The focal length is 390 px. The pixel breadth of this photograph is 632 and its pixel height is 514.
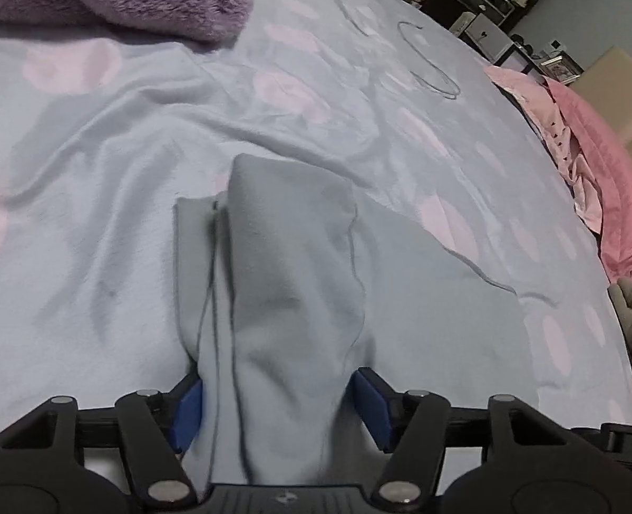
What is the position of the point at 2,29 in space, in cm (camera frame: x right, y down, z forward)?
(-22.3, -17.5, 18.3)

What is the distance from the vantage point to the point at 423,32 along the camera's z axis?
86.8cm

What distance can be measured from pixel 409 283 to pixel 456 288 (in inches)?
1.55

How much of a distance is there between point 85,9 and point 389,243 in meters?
0.264

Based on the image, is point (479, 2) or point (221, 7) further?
point (479, 2)

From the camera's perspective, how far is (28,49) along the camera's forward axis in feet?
0.616

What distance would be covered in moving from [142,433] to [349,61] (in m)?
0.465

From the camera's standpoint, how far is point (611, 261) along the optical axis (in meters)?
0.672

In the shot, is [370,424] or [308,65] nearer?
[370,424]

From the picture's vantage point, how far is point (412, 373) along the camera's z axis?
18.2cm

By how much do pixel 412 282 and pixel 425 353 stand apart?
4.1 cm

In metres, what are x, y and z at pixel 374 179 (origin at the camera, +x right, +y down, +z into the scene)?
(0.045, -0.060, 0.298)

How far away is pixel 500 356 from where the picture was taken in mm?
219

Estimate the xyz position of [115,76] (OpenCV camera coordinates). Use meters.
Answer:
(-0.126, -0.119, 0.212)

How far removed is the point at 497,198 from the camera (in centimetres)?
45.1

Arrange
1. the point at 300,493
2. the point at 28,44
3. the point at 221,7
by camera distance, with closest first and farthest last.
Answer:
the point at 300,493, the point at 28,44, the point at 221,7

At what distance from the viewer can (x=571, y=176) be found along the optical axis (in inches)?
33.52

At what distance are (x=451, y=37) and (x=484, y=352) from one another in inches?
50.21

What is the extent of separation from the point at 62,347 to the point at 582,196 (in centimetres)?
101.4

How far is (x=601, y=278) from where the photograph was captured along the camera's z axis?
23.95 inches

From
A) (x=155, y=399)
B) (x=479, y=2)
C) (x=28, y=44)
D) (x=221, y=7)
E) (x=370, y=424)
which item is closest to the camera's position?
(x=155, y=399)

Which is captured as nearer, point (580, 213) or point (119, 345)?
point (119, 345)

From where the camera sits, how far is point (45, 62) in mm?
191
